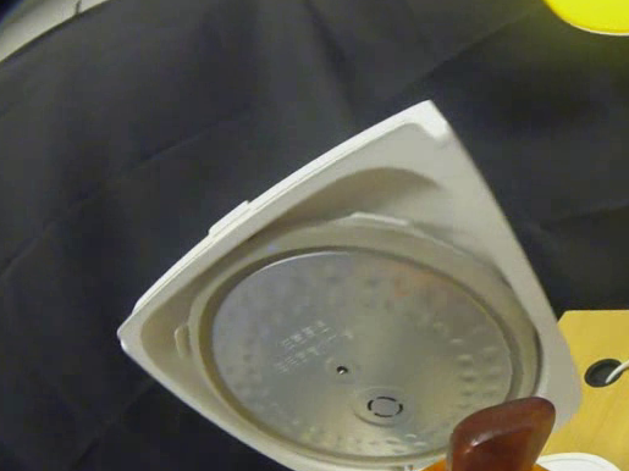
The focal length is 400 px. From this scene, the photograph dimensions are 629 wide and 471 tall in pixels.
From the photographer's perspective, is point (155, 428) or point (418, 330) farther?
point (155, 428)

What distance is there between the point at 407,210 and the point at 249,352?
0.418ft

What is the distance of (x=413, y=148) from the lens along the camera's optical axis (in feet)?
0.432

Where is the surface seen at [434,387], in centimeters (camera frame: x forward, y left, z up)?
(18.7, -6.0, -9.2)

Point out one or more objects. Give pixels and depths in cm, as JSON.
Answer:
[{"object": "wooden spoon", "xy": [491, 470], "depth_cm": 7.2}, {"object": "raised lid", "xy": [357, 336], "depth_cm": 18.7}]

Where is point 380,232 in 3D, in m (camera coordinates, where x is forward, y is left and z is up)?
(0.158, -0.027, 0.001)

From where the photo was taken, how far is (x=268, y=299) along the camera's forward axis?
19.1 cm

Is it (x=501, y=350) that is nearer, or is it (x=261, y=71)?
(x=501, y=350)

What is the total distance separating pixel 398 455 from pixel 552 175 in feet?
1.617

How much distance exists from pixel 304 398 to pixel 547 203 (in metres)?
0.493

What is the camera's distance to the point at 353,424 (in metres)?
0.217

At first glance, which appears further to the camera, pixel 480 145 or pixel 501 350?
pixel 480 145

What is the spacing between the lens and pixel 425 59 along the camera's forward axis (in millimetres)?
568

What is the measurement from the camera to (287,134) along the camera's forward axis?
77.3 cm

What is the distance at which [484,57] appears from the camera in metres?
0.510

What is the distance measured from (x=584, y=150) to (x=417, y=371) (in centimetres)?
47.0

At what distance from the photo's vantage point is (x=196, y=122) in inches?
36.57

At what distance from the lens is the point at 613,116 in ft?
1.289
